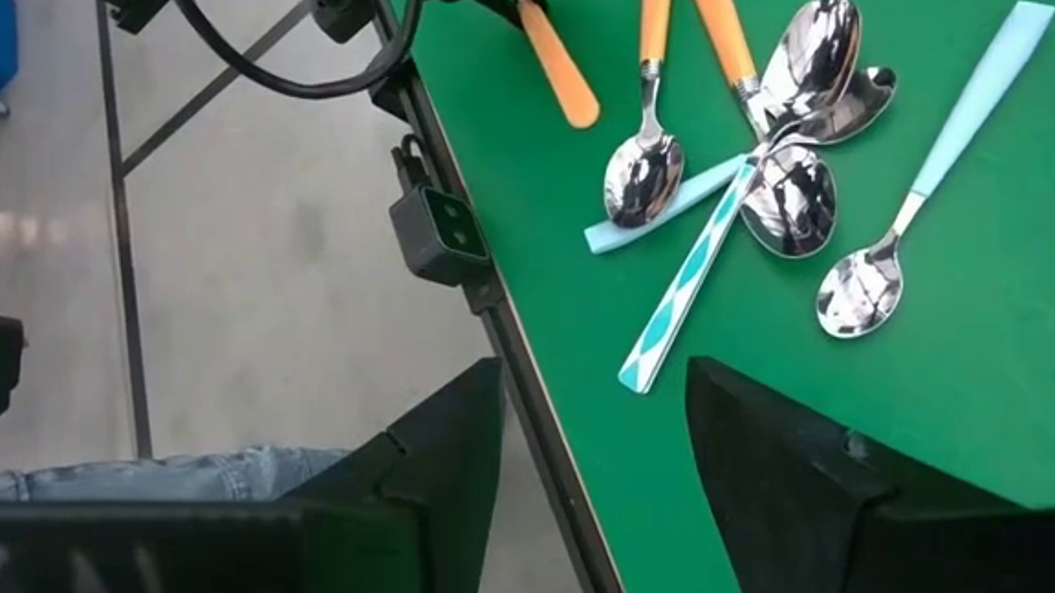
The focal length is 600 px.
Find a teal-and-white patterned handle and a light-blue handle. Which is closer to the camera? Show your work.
Teal-and-white patterned handle: at (640, 368), depth: about 28.4 cm
Light-blue handle: at (1019, 35), depth: about 23.9 cm
Compare the depths: 23.9 < 28.4
Answer: light-blue handle
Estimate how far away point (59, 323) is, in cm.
214.9
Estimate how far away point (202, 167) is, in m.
1.91
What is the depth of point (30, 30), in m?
2.78
